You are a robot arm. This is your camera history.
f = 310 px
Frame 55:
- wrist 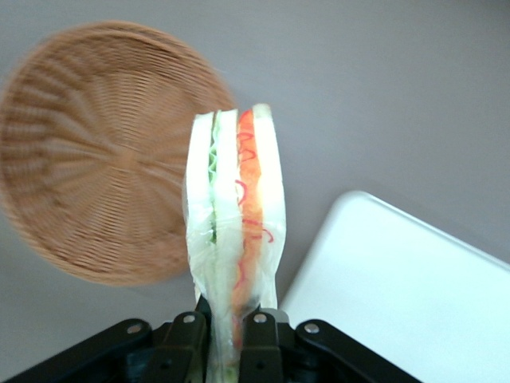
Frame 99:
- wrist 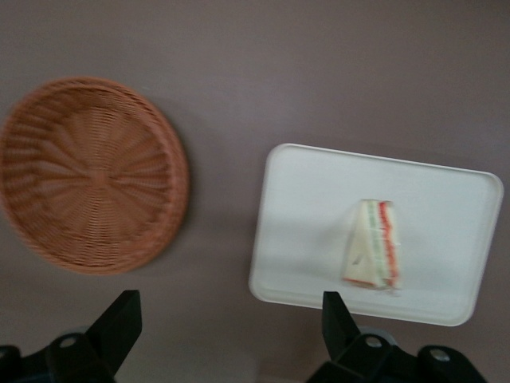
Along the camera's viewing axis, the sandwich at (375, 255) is 44.4 centimeters out.
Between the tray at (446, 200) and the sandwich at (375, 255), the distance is 16.8 centimeters.
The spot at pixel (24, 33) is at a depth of 48.0 centimeters.
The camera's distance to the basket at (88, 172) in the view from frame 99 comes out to 49.5 centimeters.
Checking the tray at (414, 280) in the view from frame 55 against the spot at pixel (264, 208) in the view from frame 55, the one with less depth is the spot at pixel (264, 208) in the view from frame 55.
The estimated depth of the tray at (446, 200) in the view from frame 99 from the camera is 50.0 centimeters.
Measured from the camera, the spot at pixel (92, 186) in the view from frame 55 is 39.1 centimeters away.
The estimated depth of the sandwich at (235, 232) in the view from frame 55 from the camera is 14.1 centimeters.
